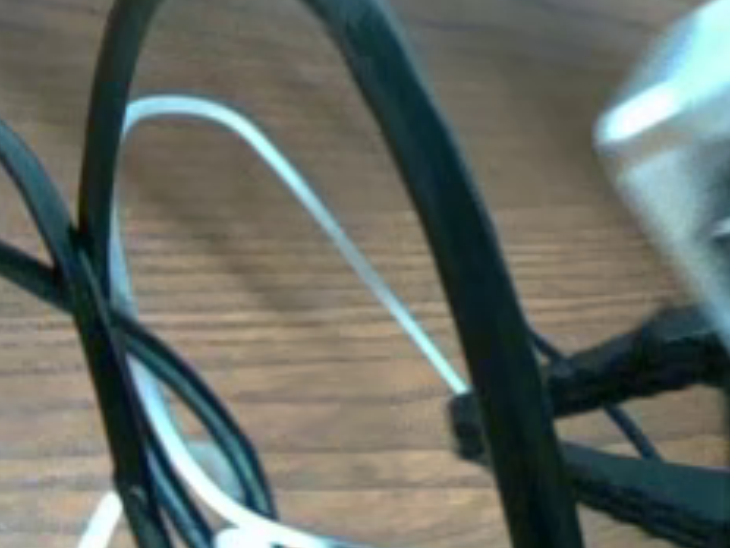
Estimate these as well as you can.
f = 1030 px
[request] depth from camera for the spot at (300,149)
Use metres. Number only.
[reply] 0.407
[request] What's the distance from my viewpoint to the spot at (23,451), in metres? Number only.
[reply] 0.346
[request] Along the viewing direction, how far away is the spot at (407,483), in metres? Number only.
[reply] 0.400
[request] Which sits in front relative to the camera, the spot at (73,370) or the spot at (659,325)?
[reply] spot at (659,325)
